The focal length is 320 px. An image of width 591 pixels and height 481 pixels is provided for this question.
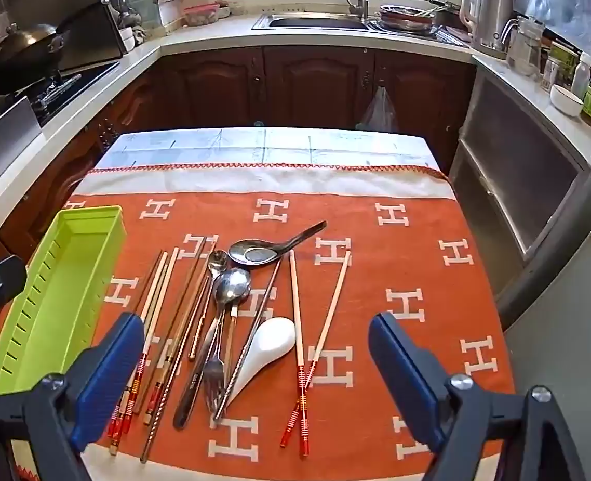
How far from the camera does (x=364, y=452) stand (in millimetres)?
240

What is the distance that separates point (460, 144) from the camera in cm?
102.8

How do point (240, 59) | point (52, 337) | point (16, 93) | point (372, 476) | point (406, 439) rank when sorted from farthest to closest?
point (240, 59), point (16, 93), point (52, 337), point (406, 439), point (372, 476)

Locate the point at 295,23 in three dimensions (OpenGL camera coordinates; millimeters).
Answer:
(23, 811, -997)

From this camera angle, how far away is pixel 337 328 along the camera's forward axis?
330mm

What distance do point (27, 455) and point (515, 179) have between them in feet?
3.67

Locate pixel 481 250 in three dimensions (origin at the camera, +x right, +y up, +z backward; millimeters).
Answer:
(624, -38, -930)

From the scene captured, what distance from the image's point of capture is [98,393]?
0.07m

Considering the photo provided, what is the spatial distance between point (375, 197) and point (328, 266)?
152mm

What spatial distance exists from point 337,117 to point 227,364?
3.185 ft

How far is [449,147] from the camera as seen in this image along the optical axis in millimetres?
1118

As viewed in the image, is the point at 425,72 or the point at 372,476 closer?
the point at 372,476

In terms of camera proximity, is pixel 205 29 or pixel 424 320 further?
pixel 205 29

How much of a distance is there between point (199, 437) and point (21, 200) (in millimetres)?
488

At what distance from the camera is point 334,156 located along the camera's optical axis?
54.7cm

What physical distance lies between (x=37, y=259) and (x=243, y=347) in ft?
1.00

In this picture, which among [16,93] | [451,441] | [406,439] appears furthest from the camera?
[16,93]

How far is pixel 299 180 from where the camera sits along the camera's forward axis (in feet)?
1.61

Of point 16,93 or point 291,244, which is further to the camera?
point 16,93

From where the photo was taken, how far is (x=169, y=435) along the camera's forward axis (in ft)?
0.80

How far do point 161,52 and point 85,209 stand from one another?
0.76 m

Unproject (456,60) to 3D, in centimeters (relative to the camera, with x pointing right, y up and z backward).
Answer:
(56.8, 59.3, -85.4)

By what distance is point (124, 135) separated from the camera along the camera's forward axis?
61.7cm
